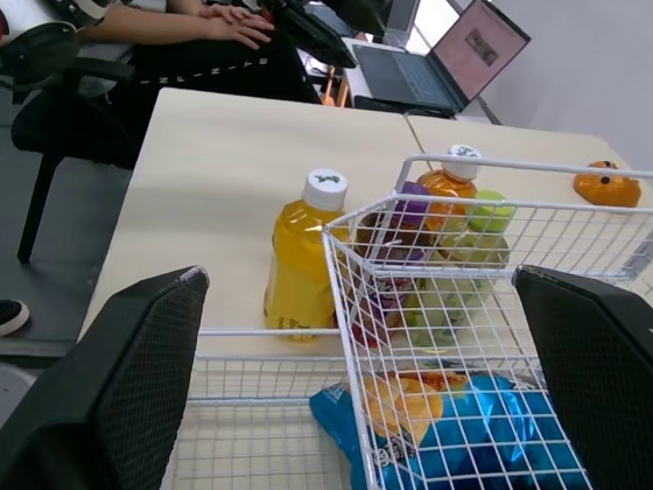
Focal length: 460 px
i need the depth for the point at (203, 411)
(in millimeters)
350
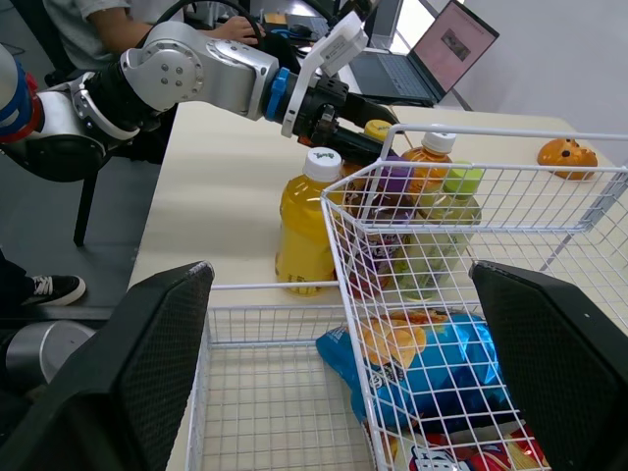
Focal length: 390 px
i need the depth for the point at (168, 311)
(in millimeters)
72
